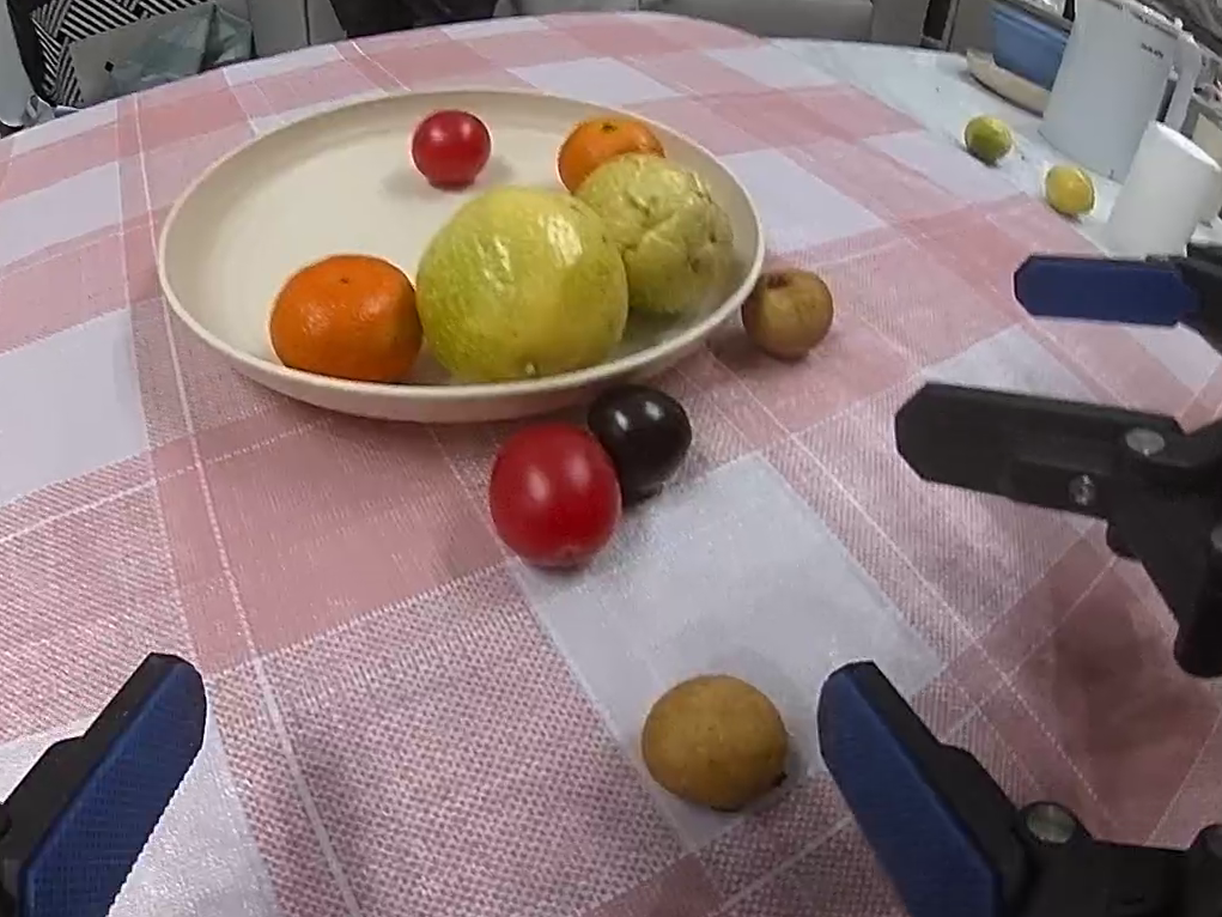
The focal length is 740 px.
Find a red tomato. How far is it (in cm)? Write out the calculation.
Pixel: (552, 479)
Opposite edges: (555, 424), (555, 566)
Size in the image = 566 − 424 = 142 px
Actual size ≈ 3.0 cm
Depth = focal length × actual size ÷ size in the image = 740 × 3.0 ÷ 142 = 15.6 cm
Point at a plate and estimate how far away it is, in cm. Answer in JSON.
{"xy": [333, 181], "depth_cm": 27.5}
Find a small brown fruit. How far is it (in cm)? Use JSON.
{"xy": [711, 733], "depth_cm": 11.6}
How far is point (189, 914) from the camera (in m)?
0.109
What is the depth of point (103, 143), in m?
0.339
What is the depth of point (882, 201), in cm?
29.9
